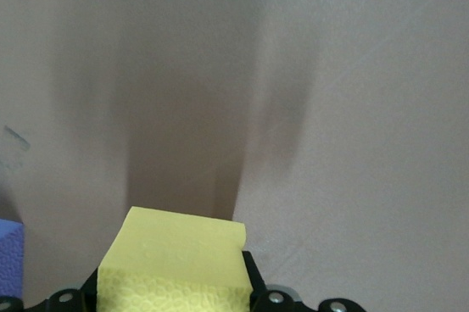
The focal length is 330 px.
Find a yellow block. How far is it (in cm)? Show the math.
Location: (174, 284)
Edges: (98, 279), (251, 288)
Span in pixels = √((251 - 98)² + (288 - 279)²) = 153 px
Real span ≈ 5.4 cm
Depth = focal length × real span / span in pixels = 330 × 5.4 / 153 = 11.6 cm
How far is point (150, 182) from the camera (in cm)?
20.4
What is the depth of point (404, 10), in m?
0.167
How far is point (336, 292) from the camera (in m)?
0.205
